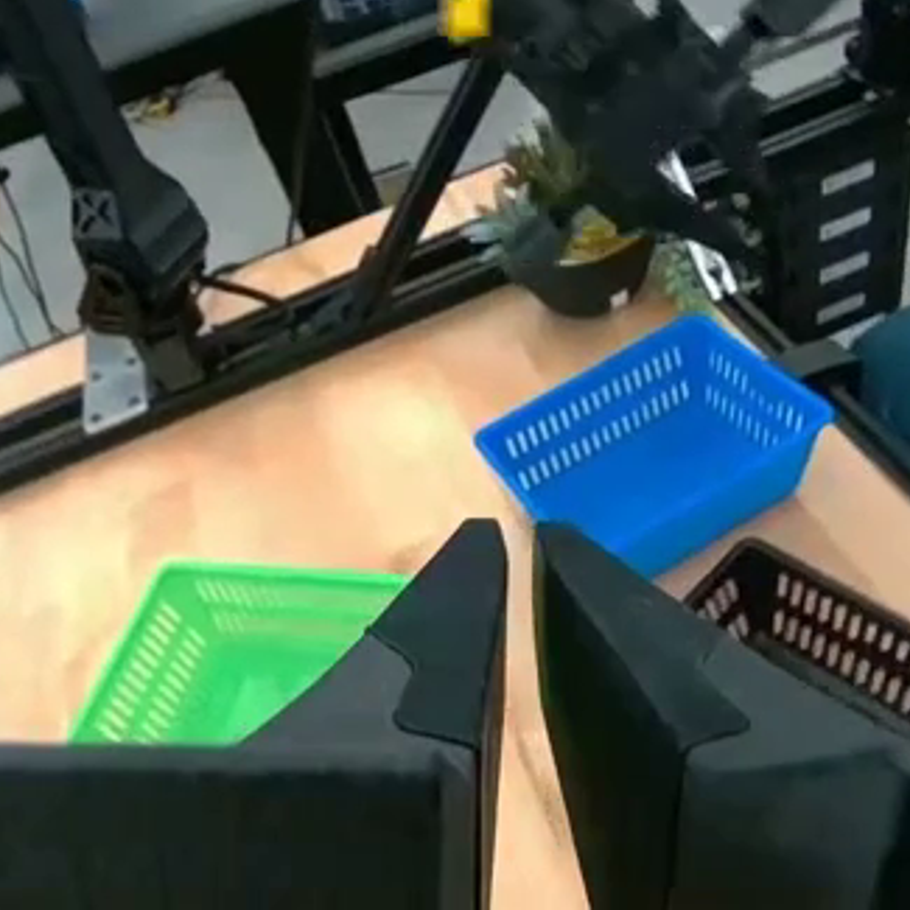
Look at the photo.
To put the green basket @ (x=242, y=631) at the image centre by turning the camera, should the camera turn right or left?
left
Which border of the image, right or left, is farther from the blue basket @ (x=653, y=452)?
left
